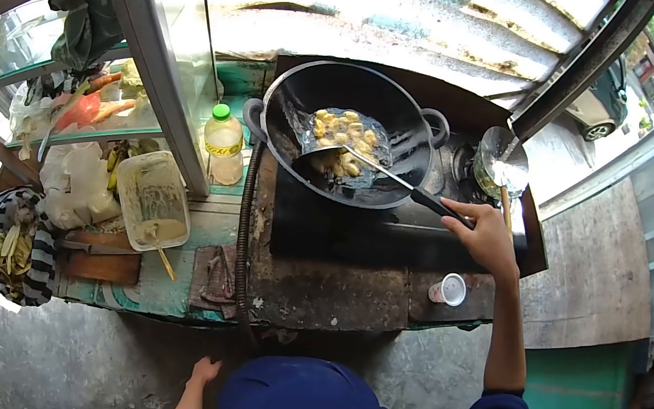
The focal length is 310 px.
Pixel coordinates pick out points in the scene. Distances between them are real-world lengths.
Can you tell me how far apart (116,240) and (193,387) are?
372 millimetres

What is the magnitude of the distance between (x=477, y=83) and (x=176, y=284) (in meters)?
0.931

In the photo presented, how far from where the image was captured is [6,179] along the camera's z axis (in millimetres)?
434

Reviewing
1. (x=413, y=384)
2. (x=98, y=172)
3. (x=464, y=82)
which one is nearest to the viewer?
(x=98, y=172)

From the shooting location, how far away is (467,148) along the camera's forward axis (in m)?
0.822

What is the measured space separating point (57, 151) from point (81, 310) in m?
1.006

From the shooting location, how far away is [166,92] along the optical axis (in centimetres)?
34.7

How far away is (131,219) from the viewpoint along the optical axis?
0.554 meters

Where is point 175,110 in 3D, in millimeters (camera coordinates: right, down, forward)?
(-212, -142, 388)

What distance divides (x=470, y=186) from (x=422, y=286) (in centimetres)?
30.3

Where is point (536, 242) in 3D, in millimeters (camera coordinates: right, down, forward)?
(621, 89, 730)

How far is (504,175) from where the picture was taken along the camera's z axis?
0.723 meters

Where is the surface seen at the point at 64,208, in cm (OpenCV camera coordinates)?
(-61.3, -0.6, 52.4)

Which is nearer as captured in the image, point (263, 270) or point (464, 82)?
point (263, 270)

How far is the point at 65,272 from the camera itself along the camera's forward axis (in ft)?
1.683

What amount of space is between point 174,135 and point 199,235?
277 millimetres

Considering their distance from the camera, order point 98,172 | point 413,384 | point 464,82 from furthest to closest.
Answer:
1. point 413,384
2. point 464,82
3. point 98,172

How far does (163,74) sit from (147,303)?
1.600 ft

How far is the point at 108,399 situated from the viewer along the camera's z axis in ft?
3.022

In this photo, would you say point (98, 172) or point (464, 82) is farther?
point (464, 82)

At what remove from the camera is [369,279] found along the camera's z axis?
691mm

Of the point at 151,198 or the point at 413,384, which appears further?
the point at 413,384

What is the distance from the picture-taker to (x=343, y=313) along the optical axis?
0.644m
